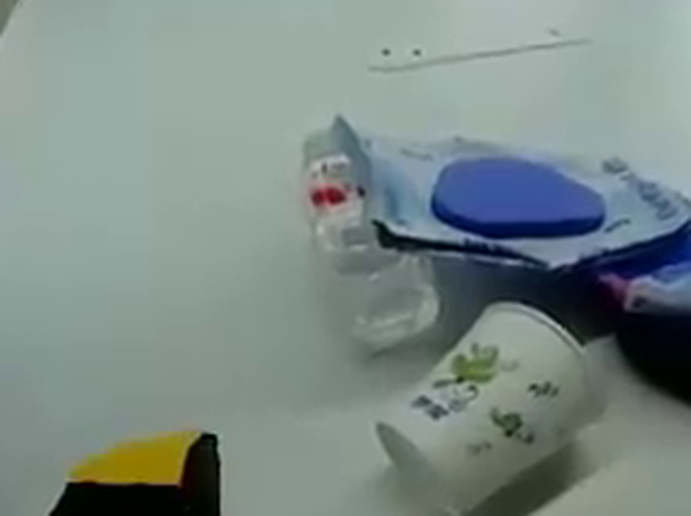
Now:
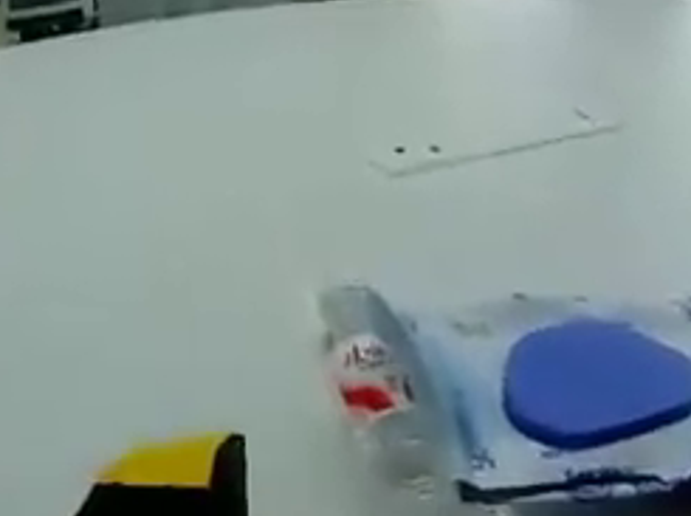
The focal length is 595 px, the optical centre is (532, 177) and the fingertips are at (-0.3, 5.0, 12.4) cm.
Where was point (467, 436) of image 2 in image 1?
[392, 211]
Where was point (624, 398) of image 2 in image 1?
[531, 208]
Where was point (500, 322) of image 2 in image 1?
[441, 154]
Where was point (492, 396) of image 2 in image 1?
[421, 194]
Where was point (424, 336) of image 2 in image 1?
[376, 154]
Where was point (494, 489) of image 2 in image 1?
[405, 237]
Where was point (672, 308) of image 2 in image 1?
[594, 162]
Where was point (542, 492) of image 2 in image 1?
[444, 249]
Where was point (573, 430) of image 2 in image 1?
[482, 220]
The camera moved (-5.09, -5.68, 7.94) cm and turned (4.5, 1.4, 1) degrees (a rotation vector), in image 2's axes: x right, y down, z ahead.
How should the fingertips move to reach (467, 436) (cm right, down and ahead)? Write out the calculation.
Same point in image 1: (392, 211)
Lens distortion: too large to triangulate
Depth ≈ 20.4 cm
Right of the camera ≈ -2.4 cm
Down from the camera ≈ 9.6 cm
Offset = (right, down, depth) − fingertips = (-2.4, 9.6, 20.4) − (-0.3, 5.0, 12.4) = (-2.1, 4.6, 8.0) cm
Between the fingers? no
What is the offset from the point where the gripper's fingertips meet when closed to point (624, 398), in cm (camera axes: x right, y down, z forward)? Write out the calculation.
Same point in image 1: (531, 208)
Lens distortion: too large to triangulate
Depth ≈ 25.7 cm
Right of the camera ≈ 4.2 cm
Down from the camera ≈ 10.2 cm
Offset = (right, down, depth) − fingertips = (4.2, 10.2, 25.7) − (-0.3, 5.0, 12.4) = (4.5, 5.2, 13.3) cm
Between the fingers? no
